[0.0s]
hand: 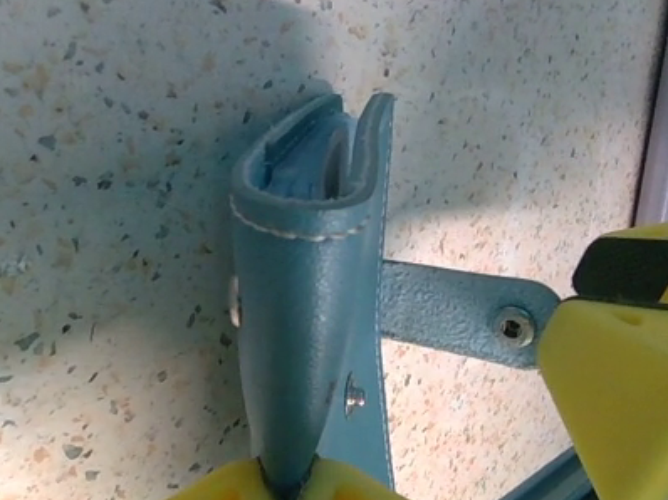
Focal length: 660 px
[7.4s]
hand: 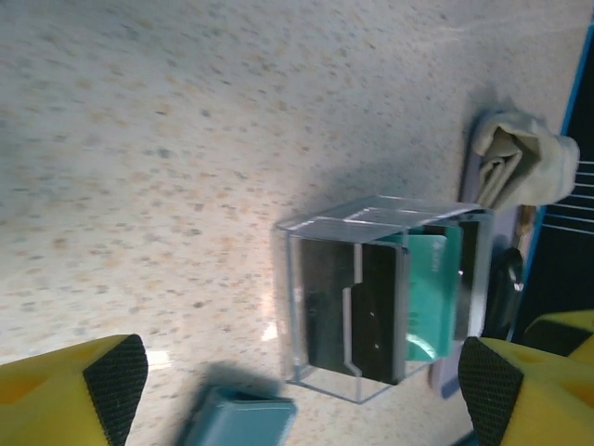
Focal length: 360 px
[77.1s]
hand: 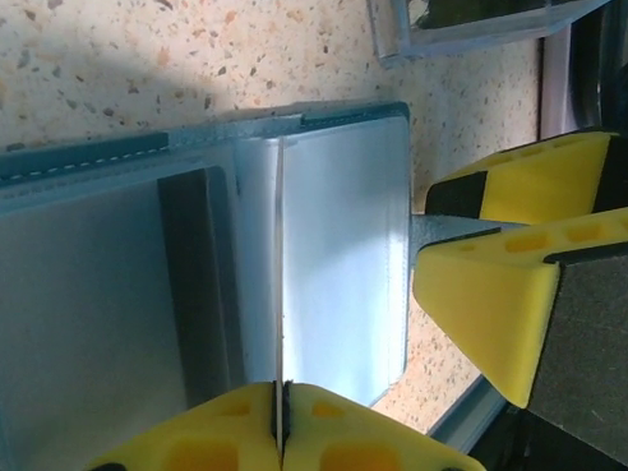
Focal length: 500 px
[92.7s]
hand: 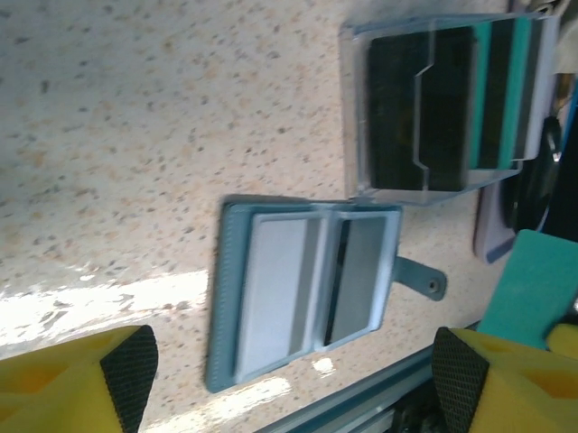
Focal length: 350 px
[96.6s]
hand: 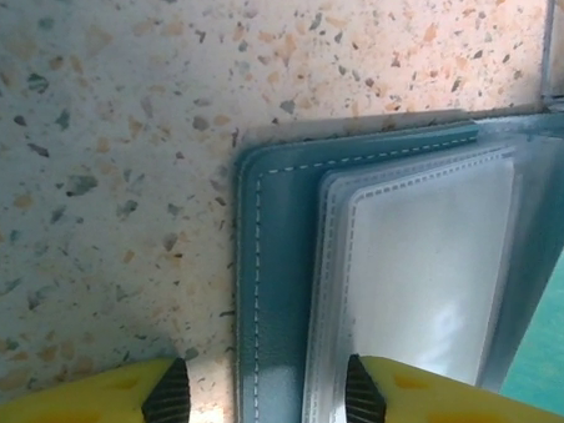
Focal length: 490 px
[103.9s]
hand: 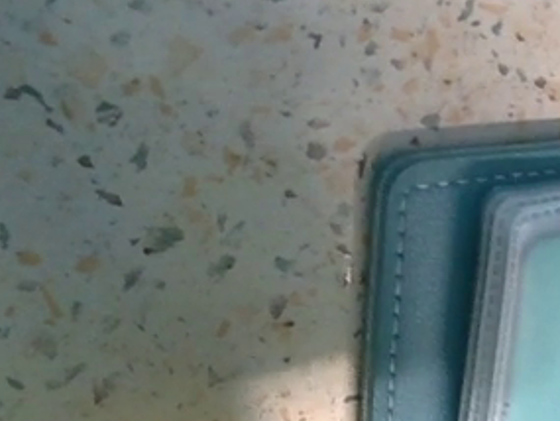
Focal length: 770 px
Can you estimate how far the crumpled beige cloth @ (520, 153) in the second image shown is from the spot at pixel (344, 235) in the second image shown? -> 21.8 centimeters
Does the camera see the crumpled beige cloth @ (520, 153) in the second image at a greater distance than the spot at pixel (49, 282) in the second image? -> Yes
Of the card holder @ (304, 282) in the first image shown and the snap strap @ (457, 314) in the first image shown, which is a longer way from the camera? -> The snap strap
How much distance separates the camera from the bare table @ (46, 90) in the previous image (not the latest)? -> 6.3 centimeters
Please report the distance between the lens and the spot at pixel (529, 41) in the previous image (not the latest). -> 11.4 centimeters
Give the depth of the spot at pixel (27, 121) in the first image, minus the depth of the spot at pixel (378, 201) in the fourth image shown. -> -14.2 centimeters
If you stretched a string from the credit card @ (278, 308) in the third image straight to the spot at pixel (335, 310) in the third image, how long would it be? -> 3.1 centimeters
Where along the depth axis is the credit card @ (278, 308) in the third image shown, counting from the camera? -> 11.5 centimeters
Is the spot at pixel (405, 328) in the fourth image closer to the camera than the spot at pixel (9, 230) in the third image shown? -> No
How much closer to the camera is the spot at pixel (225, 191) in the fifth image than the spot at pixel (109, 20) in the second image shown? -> 4.6 centimeters
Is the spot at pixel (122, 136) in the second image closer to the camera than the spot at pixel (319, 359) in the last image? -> No
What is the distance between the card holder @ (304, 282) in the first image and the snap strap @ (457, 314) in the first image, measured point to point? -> 7.6 centimeters
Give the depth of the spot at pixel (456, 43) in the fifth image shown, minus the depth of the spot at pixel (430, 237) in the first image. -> -9.6 centimeters
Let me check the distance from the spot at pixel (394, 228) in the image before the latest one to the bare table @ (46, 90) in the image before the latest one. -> 6.4 centimeters
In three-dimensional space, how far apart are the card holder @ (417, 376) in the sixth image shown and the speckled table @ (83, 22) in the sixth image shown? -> 6.1 centimeters
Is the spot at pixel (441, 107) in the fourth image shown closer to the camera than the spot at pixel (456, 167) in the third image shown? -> Yes
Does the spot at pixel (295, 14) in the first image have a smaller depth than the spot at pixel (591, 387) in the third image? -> No
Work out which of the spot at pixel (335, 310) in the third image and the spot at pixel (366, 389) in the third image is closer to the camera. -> The spot at pixel (335, 310) in the third image
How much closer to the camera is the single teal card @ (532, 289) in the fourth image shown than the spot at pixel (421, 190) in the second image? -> 10.8 centimeters
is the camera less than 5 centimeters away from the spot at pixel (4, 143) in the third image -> No
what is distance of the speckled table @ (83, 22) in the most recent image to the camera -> 7.9 centimeters
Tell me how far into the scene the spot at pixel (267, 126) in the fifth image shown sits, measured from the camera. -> 8.3 centimeters
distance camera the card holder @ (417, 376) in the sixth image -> 10.4 centimeters
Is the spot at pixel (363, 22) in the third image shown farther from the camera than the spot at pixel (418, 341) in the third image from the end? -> No
